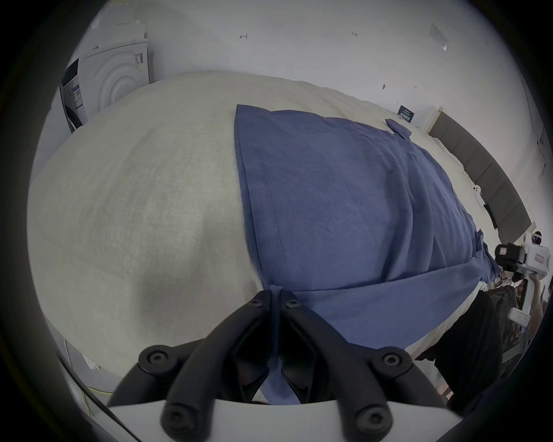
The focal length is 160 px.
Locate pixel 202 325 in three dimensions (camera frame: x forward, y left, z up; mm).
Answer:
(83, 47, -66)

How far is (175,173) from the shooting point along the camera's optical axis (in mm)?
143

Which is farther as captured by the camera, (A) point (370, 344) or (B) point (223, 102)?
(B) point (223, 102)

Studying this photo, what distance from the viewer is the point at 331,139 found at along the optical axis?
0.754 feet

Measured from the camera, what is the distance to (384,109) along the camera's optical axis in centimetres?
81.0

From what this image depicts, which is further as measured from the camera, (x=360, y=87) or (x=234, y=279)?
(x=360, y=87)

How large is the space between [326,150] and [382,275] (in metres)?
0.172

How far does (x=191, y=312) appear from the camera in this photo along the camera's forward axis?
86mm

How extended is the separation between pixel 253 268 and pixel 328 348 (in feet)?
0.238

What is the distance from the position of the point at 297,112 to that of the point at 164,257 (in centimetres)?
31.8

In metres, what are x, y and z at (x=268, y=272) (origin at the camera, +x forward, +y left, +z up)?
(0.111, 0.006, -0.036)

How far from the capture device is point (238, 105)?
24.0cm

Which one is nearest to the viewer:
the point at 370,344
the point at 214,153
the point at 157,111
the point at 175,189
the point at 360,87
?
the point at 370,344

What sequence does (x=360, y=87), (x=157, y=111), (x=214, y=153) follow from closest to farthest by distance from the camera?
(x=214, y=153) → (x=157, y=111) → (x=360, y=87)

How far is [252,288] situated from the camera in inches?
4.05

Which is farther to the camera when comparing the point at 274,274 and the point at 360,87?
the point at 360,87

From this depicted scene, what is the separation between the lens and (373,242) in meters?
0.141

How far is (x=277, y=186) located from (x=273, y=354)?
0.451 feet

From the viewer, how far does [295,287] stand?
0.358ft

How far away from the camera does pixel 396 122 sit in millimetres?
407

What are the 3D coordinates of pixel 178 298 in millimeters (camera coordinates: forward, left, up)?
(88, 66, -52)

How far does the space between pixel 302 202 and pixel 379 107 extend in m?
1.181

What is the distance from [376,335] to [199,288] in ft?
0.462
